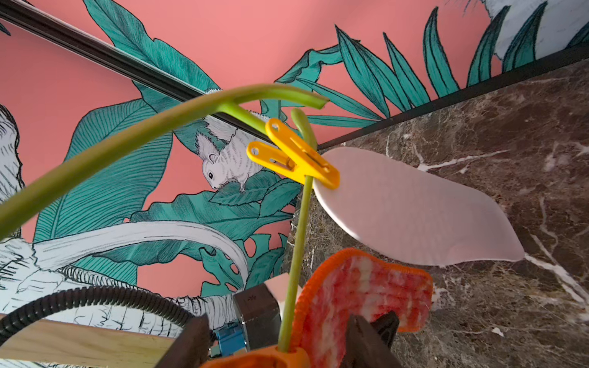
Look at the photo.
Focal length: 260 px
Is the surface at <123, 254> further away from the camera than the surface at <534, 272>?
Yes
how far away is the surface at <578, 315> from the camera in this shot
No need to be exact.
About 222 millimetres
Is the gap between the camera and the surface at <506, 285> smaller than 110 millimetres?
No
Please tell me the depth of the surface at <331, 110> as seen from the camera. No need to be exact.
About 536 millimetres
